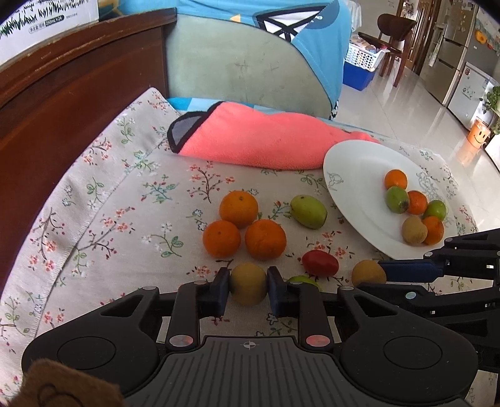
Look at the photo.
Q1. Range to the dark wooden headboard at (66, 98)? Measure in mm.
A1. 165 millimetres

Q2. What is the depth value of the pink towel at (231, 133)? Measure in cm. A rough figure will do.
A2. 26 centimetres

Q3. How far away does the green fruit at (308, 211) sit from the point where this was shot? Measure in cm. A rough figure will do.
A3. 21 centimetres

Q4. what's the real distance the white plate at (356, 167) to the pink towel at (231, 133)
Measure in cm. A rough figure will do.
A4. 16 centimetres

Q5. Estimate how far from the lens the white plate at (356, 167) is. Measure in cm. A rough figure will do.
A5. 27 centimetres

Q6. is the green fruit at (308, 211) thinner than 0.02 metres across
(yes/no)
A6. no

